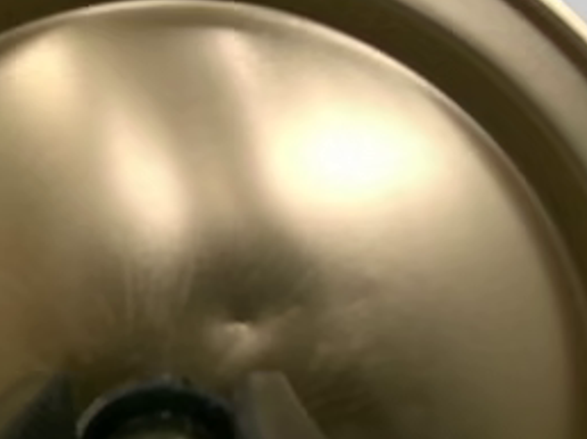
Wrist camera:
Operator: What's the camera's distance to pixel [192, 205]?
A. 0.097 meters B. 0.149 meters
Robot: B
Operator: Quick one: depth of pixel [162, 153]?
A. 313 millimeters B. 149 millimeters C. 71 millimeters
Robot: B
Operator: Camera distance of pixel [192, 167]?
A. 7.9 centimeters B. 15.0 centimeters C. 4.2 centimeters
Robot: B
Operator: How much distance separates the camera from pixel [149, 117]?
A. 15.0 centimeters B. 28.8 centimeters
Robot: A
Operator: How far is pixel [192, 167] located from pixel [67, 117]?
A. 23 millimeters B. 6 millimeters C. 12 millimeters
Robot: A
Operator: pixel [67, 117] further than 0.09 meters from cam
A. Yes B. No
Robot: A
